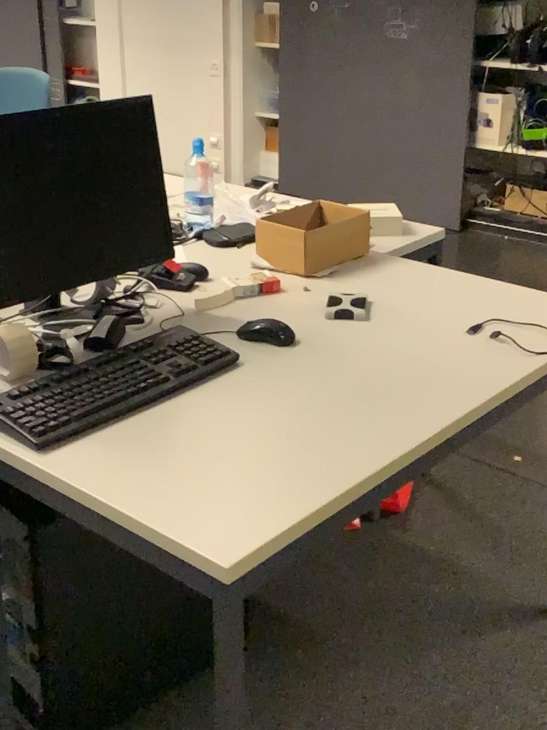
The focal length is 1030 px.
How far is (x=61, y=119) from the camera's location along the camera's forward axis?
1899mm

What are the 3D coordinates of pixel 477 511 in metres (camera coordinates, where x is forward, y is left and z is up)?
(2.79, -0.54, -0.39)

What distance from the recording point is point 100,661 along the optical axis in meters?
2.02

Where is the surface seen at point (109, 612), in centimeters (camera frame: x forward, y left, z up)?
(200, 31, -47)

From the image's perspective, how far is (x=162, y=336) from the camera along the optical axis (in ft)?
6.38

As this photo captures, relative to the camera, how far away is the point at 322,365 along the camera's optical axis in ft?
6.14

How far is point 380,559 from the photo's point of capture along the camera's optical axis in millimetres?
2595

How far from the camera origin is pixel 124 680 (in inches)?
81.6

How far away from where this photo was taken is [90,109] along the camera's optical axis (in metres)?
1.96

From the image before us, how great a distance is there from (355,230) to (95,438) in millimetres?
1037

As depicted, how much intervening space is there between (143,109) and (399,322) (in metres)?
0.70

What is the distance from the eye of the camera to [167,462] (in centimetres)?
155

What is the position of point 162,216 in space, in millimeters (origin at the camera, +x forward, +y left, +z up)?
(2206, 240, 323)

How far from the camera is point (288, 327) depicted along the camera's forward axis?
2.02m
